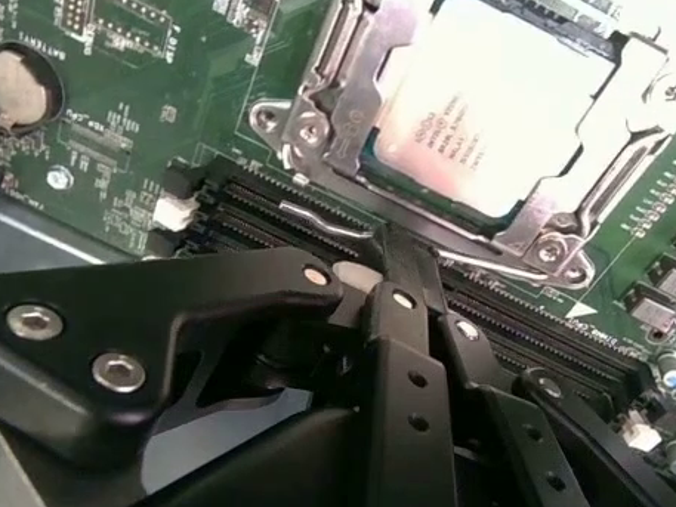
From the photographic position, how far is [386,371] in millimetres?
92

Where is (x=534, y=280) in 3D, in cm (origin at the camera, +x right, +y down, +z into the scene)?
(5.6, 0.8, 16.4)

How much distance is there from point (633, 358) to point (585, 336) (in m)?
0.017

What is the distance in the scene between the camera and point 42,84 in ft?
0.532

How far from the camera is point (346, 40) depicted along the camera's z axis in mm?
140

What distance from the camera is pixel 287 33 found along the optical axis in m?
0.147

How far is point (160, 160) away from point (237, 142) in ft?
0.082

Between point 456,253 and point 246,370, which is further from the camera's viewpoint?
point 456,253

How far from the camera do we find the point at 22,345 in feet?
0.229

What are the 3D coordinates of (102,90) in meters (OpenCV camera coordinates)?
(-0.065, -0.045, 0.166)

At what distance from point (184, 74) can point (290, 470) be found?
0.117 metres

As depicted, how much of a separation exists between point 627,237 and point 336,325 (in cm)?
9.0

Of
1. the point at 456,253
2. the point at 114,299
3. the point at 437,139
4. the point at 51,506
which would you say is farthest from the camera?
the point at 456,253

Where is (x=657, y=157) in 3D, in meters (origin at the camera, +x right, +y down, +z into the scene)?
(0.079, -0.024, 0.143)

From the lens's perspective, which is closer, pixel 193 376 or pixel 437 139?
pixel 193 376

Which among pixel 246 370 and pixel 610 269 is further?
pixel 610 269

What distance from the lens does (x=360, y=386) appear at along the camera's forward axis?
3.76 inches

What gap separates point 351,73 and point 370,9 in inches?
0.58

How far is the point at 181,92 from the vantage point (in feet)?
0.528

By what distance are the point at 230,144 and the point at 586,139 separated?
0.093 meters

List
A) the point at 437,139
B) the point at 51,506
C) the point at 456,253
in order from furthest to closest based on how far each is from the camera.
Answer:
the point at 456,253 → the point at 437,139 → the point at 51,506

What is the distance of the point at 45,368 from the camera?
68 millimetres

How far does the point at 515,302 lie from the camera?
6.72 inches
